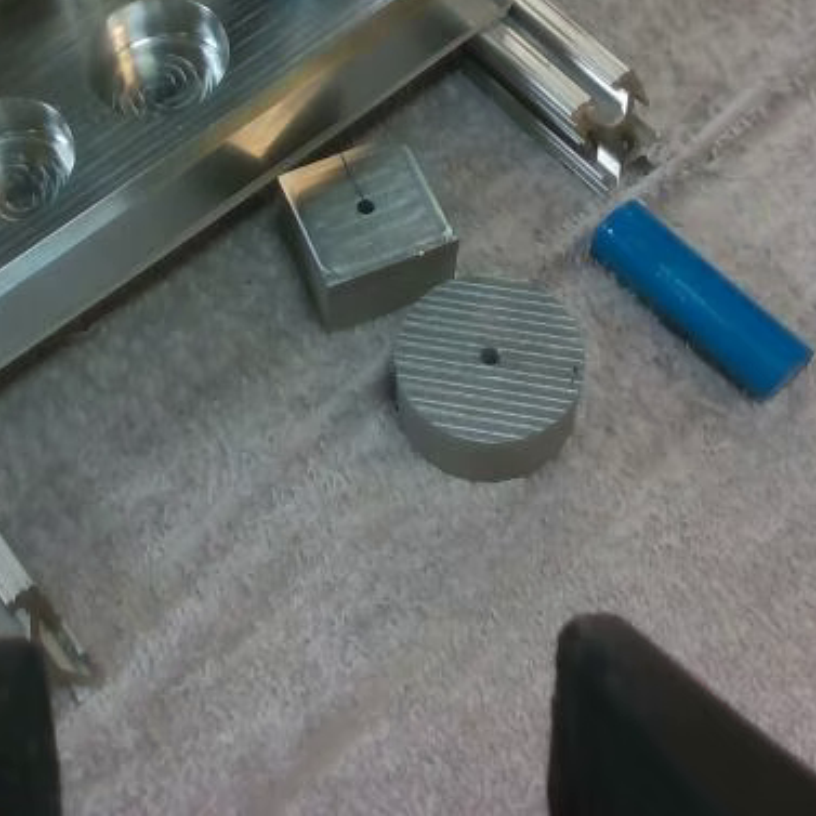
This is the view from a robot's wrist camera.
If the blue cylinder at (685, 291) and the round ribbed disc were packed in a box in reverse order from how the photo shows them, which side would the blue cylinder at (685, 291) be on, right or left?
=> Left
Reading the picture like a line of English text, which of the blue cylinder at (685, 291) or the round ribbed disc would you reach last?
=> The blue cylinder
